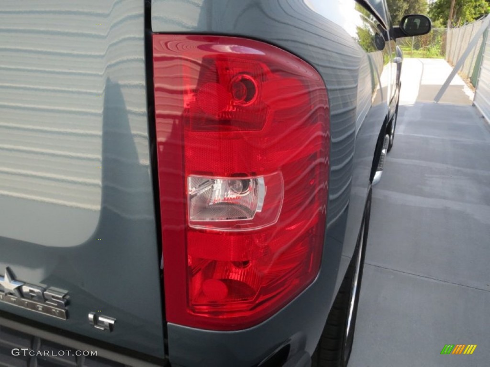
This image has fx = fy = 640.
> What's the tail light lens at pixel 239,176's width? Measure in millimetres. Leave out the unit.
259
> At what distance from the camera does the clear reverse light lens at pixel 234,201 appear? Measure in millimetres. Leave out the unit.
1002
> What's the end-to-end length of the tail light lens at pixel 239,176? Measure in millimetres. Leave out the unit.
450
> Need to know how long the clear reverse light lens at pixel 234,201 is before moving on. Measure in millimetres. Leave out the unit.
145
